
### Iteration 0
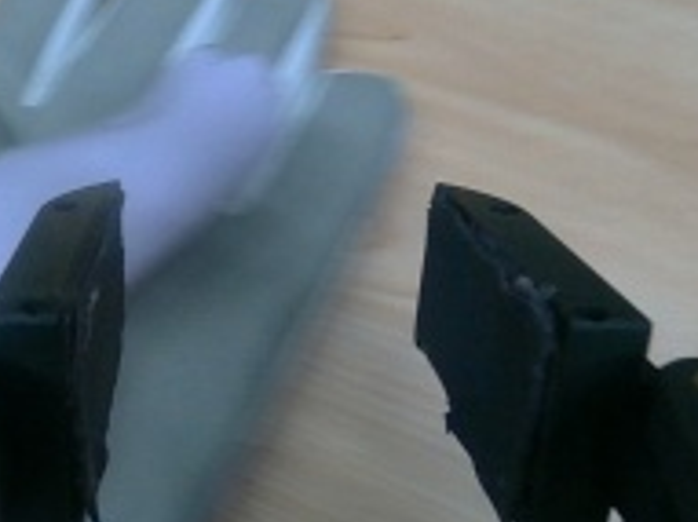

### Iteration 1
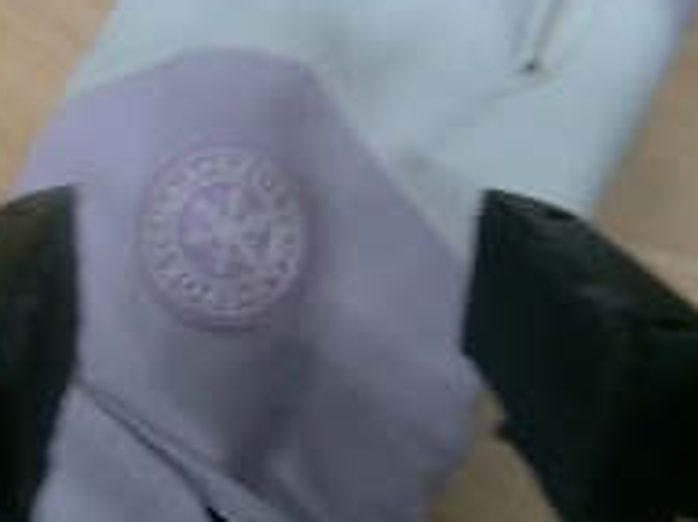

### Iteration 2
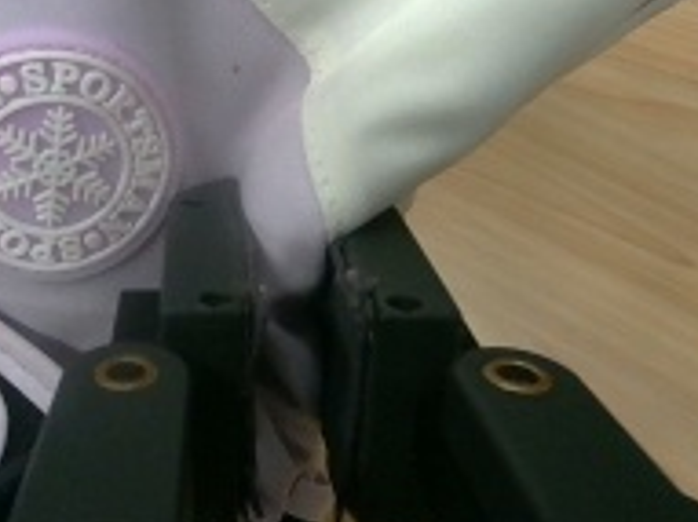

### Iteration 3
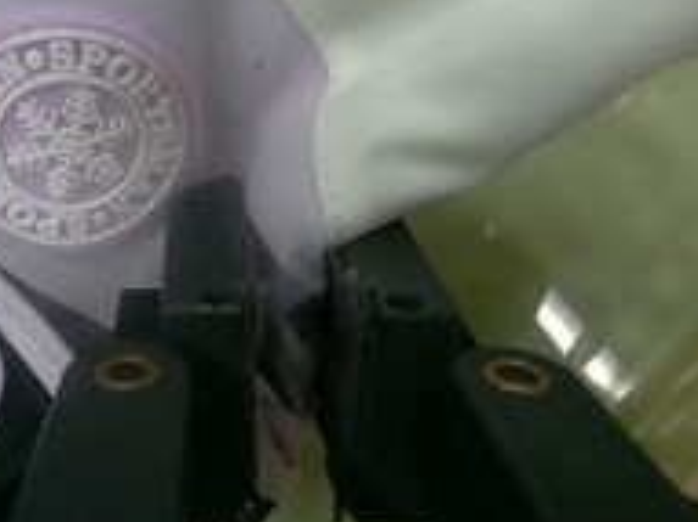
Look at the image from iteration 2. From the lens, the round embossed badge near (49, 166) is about 81 millimetres away.
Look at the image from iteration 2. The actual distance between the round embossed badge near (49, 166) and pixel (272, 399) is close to 38 millimetres.
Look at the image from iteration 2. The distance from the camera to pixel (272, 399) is 96 millimetres.
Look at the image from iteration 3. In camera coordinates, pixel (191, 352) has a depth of 73 millimetres.
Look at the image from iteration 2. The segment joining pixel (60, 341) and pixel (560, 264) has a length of 239 millimetres.
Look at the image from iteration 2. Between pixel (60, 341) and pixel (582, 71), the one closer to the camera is pixel (60, 341).
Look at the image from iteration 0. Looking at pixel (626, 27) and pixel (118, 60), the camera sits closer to pixel (118, 60).
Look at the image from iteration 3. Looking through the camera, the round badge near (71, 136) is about 81 millimetres away.
